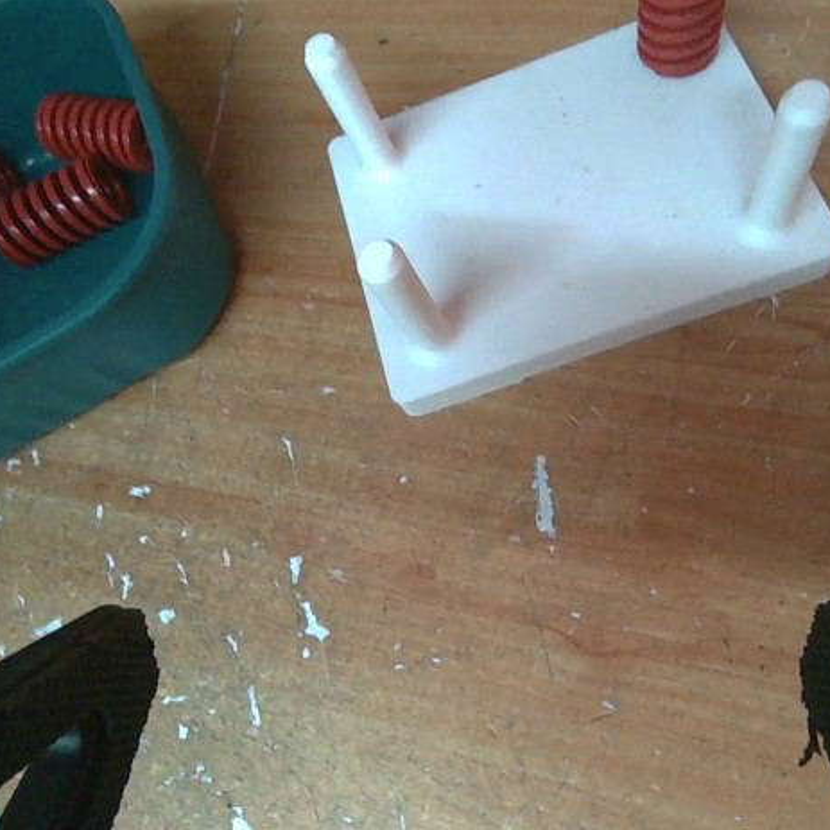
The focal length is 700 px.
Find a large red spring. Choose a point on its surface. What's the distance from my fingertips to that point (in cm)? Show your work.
Where the fingertips would meet: at (477, 636), depth ≈ 9.6 cm
Large red spring: at (682, 4), depth ≈ 22.9 cm
Forward = object depth - fingertip depth = 22.9 - 9.6 = 13.3 cm
Right of the fingertips ≈ 6.9 cm
Down from the fingertips ≈ -16.3 cm
Distance = sqrt(forward^2 + right^2 + down^2) = sqrt(13.3^2 + 6.9^2 + (-16.3)^2) = 22.1 cm
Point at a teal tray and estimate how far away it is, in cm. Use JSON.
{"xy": [13, 350], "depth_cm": 21.7}
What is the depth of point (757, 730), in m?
0.20
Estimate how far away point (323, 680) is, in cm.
23.1
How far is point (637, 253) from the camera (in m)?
0.24
